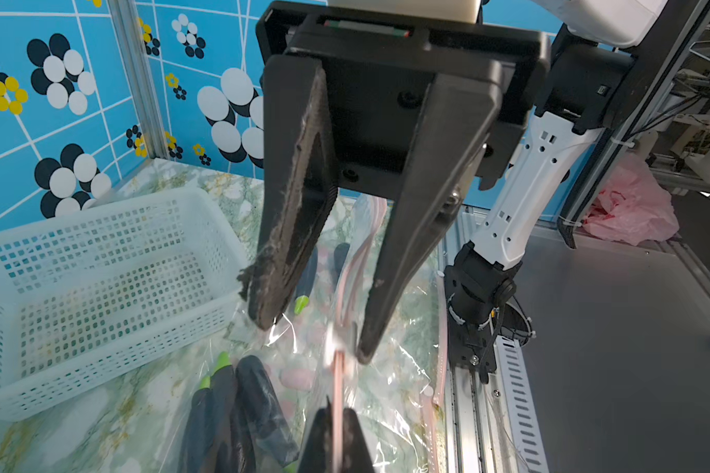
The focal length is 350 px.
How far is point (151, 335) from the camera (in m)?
0.442
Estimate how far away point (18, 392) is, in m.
0.369
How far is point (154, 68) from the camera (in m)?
0.825
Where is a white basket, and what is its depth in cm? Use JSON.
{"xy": [72, 283], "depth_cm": 57.3}
